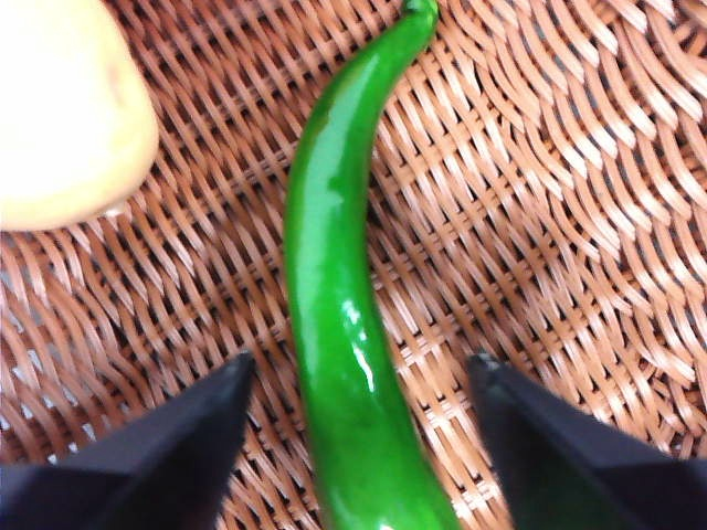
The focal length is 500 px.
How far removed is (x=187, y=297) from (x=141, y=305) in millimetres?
13

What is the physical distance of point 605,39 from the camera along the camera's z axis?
0.403ft

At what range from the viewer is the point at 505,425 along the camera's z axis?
0.351 ft

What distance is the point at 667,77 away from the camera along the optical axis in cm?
11.7

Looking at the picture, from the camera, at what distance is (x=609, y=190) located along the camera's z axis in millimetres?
136

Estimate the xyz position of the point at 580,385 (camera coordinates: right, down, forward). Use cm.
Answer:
(6.2, 3.4, 14.4)

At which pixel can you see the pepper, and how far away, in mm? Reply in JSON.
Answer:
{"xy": [337, 320], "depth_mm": 119}

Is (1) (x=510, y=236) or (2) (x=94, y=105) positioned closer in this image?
(2) (x=94, y=105)

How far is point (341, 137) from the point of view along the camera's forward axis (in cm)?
12.8

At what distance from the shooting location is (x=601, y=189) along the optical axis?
0.446 feet

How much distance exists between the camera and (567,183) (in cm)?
14.2

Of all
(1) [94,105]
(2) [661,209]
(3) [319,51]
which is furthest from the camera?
(3) [319,51]

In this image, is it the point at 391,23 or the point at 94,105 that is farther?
the point at 391,23

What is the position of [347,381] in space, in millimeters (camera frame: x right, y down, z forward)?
(-3, 27, 117)

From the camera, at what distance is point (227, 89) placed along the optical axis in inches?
5.99

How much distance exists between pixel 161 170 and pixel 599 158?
0.407 feet

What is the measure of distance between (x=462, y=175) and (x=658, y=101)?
2.02 inches
